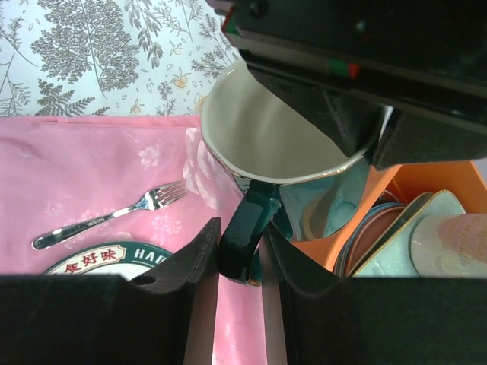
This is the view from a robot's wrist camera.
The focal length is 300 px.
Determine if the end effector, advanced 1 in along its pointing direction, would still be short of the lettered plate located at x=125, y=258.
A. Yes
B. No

A. Yes

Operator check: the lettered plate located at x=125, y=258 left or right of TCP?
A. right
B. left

B. left

